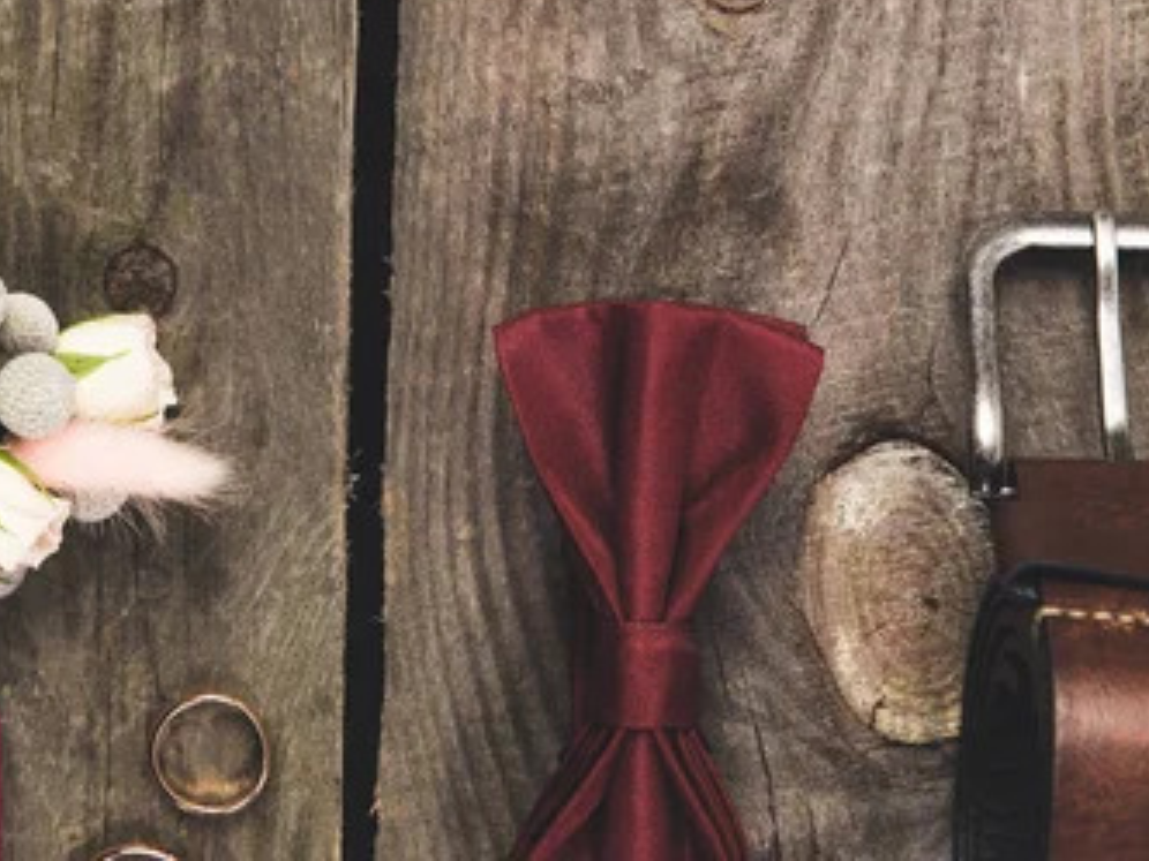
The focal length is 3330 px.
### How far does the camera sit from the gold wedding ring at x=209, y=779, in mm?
Approximately 584 mm.

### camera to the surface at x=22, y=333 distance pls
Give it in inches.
22.0 in, roughly.

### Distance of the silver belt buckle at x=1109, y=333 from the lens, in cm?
56.1 cm.

